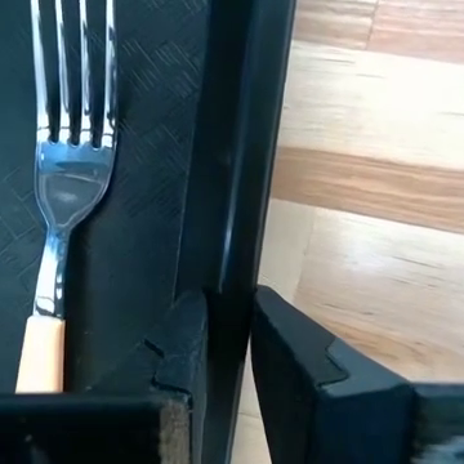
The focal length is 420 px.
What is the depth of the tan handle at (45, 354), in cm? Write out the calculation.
Real span ≈ 1.2 cm
Edge pixels: (21, 354), (63, 355)
Span in pixels = sqrt((63 - 21)^2 + (355 - 354)^2) = 42 px
Distance from the camera = focal length * real span / span in pixels = 420 * 1.2 / 42 = 12.0 cm
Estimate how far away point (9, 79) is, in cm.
12.7
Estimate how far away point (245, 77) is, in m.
0.10
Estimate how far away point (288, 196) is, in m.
0.11
